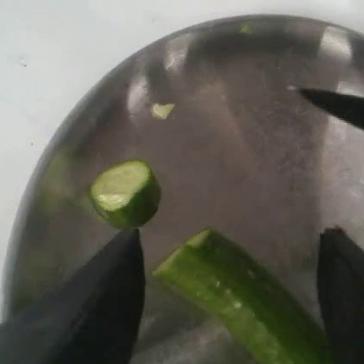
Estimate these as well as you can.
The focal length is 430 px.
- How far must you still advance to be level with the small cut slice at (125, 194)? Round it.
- 5 cm
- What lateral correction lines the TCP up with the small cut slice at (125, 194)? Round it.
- left: 4 cm
